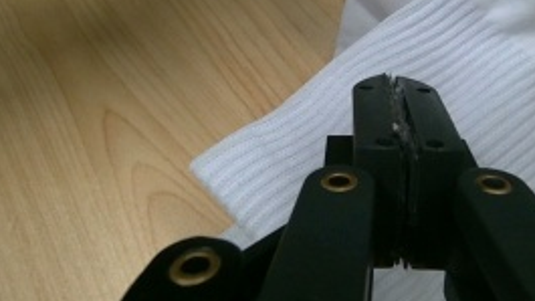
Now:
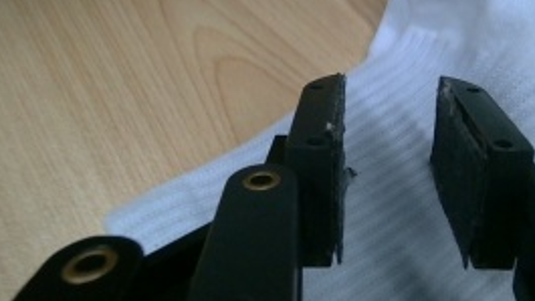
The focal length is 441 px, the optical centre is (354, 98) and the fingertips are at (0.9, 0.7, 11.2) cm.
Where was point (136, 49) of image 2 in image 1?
[82, 187]
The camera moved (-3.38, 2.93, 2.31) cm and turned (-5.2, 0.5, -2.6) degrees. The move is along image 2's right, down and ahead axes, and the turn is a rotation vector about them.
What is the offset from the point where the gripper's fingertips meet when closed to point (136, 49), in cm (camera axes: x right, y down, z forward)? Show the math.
In image 1: (82, 187)
Lens distortion: small
Corrected for the turn = (82, 187) rotated by (5.2, -0.5, 2.6) degrees = (77, 134)
Parallax in y = 134 - 49 = 85 px
Pixels from centre = 134 - 98 = 36 px
Depth = (focal length * move down - pixels from centre * move ahead) / parallax = (441 * 2.93 - 36 * 2.31) / 85 = (1292.13 - 83.16) / 85 = 1208.97 / 85 = 14.2 cm
Right of the camera = (x - centre x) * depth / focal length = (136 - 354) * 14.2 / 441 = -7.0 cm
Down from the camera = (y - centre y) * depth / focal length = (49 - 98) * 14.2 / 441 = -1.6 cm
From the fingertips = (right, down, depth) - fingertips = (-7.0, -1.6, 14.2) - (0.9, 0.7, 11.2) = (-7.9, -2.3, 3.0) cm
Between the fingers? no
